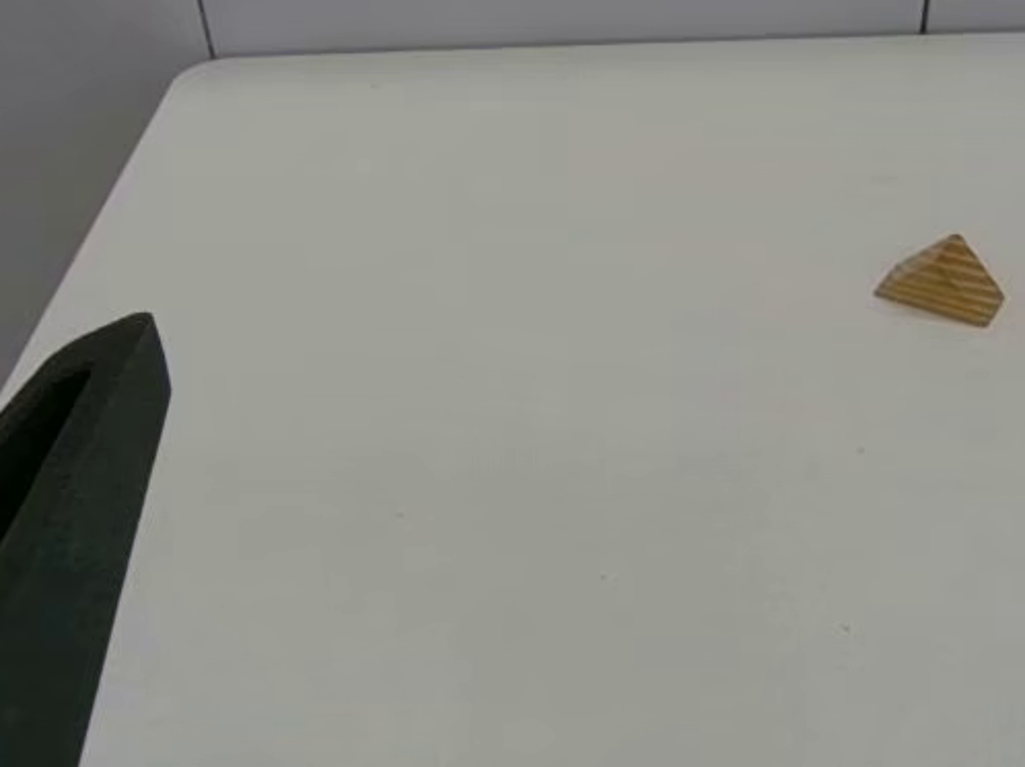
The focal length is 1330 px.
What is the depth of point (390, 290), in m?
0.557
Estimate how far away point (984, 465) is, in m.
0.468
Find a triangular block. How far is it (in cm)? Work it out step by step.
Position in the image: (939, 280)
Opposite edges: (903, 261), (1003, 292)
Size in pixels = √((1003 - 903)² + (292 - 261)²) = 105 px
Real size ≈ 4.2 cm
Distance from the camera = focal length · real size / size in pixels = 1330 · 4.2 / 105 = 53.2 cm
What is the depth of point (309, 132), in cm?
66.2
